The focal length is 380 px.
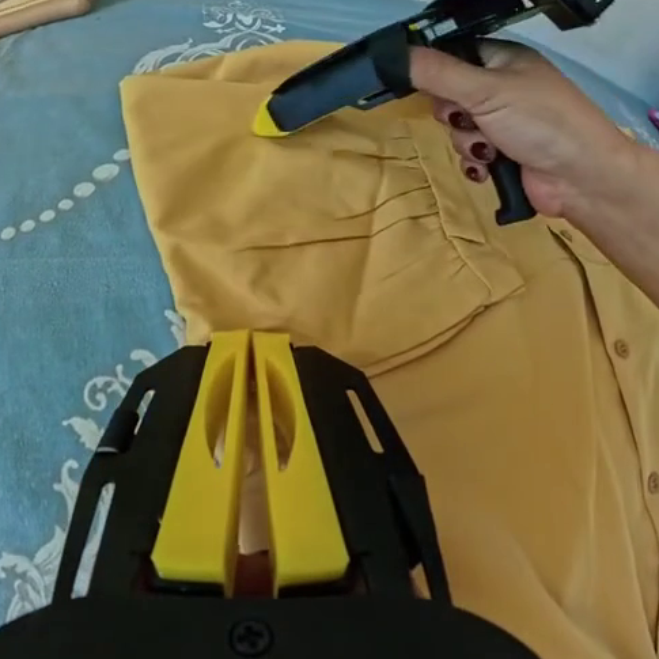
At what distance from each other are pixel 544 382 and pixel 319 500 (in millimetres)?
241

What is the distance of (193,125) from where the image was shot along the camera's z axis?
264 millimetres

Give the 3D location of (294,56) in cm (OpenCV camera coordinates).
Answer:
(-2.3, -27.1, 32.6)

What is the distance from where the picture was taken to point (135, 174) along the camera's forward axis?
0.240 metres

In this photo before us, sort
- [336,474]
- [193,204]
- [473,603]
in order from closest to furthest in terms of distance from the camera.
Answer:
[336,474] → [473,603] → [193,204]

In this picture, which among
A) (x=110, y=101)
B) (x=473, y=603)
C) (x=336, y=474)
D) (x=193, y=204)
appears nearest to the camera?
(x=336, y=474)

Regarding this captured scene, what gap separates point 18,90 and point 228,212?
0.323 m

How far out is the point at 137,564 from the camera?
2.10 inches

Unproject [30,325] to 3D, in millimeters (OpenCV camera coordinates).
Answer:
(-182, -5, 187)

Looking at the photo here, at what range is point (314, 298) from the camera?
226 millimetres

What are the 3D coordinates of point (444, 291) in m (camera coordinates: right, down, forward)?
(0.080, -0.026, 0.261)

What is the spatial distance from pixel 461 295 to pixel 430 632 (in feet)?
0.784

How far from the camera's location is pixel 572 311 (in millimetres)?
290

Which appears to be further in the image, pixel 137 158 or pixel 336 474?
pixel 137 158

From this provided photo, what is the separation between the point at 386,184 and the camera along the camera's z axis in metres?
0.291

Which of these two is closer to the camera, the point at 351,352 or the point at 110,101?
the point at 351,352

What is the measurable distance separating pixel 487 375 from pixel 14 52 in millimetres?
639

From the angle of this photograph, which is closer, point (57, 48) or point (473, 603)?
point (473, 603)

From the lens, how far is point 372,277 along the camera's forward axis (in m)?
0.248

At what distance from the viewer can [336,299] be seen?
0.757ft

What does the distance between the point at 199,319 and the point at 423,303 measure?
0.144 meters

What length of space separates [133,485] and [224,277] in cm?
16.2

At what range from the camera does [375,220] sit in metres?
0.272
